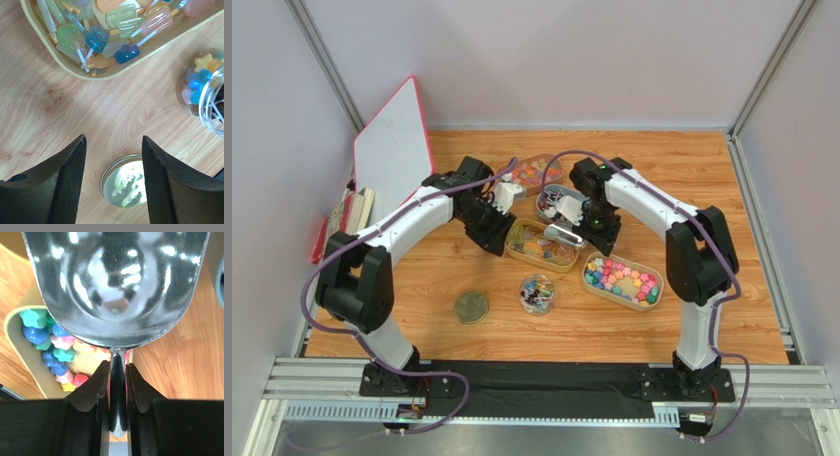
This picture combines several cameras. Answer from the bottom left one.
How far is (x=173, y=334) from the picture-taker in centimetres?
20.3

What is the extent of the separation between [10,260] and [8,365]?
167 millimetres

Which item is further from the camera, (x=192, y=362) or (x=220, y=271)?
(x=192, y=362)

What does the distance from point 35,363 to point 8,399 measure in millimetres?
197

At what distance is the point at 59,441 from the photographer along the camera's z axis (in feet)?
0.121

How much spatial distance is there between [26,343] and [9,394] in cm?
21.2

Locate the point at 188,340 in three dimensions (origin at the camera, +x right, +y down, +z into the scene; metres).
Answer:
(0.080, -0.004, 0.207)

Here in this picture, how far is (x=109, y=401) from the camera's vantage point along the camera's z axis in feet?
0.346

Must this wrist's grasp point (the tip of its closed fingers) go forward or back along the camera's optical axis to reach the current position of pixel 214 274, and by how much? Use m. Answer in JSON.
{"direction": "back", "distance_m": 0.043}

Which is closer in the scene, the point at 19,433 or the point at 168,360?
the point at 19,433

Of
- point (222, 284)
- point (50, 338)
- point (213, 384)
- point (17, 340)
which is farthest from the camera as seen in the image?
point (213, 384)

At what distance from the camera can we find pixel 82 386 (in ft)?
0.317

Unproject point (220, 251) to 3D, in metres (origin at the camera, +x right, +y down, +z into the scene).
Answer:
(0.055, -0.047, 0.099)

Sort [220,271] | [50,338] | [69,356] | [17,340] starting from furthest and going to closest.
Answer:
[69,356]
[50,338]
[17,340]
[220,271]

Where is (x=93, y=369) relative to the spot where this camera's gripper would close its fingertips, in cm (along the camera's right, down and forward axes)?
(-2.9, 1.5, 11.0)

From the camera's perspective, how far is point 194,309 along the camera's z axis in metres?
0.177

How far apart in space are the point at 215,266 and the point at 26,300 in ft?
0.401

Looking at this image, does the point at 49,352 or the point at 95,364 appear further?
the point at 95,364

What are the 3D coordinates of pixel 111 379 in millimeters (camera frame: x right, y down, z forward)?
(0, 20, 114)

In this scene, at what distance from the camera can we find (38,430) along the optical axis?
0.032m

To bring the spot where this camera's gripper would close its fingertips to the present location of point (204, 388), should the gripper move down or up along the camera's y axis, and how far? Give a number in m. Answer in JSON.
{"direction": "down", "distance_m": 0.045}

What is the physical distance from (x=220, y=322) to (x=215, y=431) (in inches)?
7.08

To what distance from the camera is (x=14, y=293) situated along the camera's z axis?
0.609 ft

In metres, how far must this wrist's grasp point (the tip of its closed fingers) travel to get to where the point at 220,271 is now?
0.089

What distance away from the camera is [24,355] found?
187mm

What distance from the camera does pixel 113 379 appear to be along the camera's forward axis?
0.112 m

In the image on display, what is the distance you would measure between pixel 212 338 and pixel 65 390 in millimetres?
197
